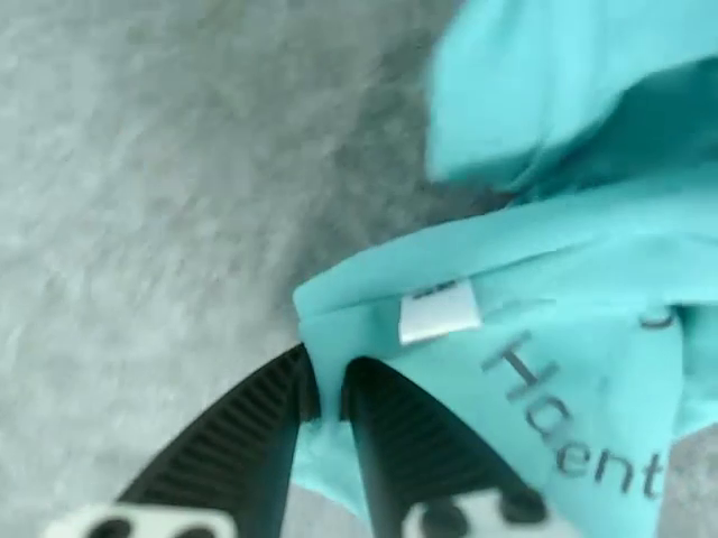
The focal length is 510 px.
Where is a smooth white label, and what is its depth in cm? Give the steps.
Pixel: (439, 314)
Edges: (399, 320), (476, 302)
Apparent size = sqrt((476 - 399)**2 + (320 - 302)**2) = 79 px
Physical size ~ 2.0 cm
Depth = focal length * physical size / apparent size = 510 * 2.0 / 79 = 12.9 cm
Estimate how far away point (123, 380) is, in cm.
19.5
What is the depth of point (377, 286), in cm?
13.2
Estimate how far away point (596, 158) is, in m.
0.140
